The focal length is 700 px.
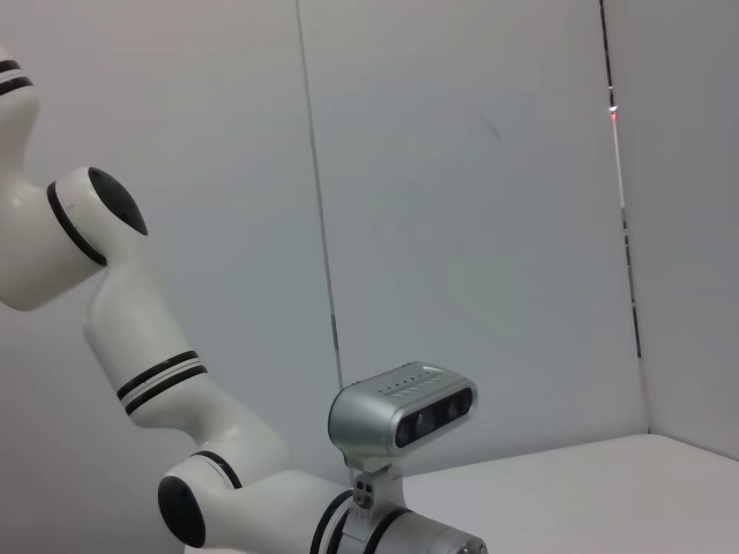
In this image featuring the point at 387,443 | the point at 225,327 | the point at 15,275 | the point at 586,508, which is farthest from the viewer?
the point at 225,327

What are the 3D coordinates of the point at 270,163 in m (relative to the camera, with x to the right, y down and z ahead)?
(-0.130, -0.142, 0.857)

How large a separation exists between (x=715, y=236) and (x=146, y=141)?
0.660 metres

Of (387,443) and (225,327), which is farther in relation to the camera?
(225,327)

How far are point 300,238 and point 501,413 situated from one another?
1.145 feet

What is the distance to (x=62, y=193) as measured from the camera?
483 mm

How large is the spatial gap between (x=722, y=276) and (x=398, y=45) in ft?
1.548

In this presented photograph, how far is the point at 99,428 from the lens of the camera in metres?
0.815

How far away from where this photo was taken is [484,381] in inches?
36.09

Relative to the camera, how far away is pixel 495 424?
91.9 centimetres

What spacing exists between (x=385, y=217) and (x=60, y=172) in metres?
0.385

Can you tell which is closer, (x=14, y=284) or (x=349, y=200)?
(x=14, y=284)

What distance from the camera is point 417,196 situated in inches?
35.28

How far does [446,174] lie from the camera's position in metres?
0.903

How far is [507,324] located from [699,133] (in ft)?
1.053

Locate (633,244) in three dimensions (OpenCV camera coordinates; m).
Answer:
(0.342, -0.046, 0.939)

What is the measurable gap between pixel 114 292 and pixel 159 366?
6.1 cm

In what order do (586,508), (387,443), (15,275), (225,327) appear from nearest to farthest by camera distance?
(387,443) < (15,275) < (586,508) < (225,327)

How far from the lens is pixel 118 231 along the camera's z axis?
0.491m

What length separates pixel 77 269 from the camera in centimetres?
49.3

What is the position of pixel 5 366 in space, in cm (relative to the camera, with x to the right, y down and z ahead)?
(-41.8, 9.9, 79.4)

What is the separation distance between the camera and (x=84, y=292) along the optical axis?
0.808m
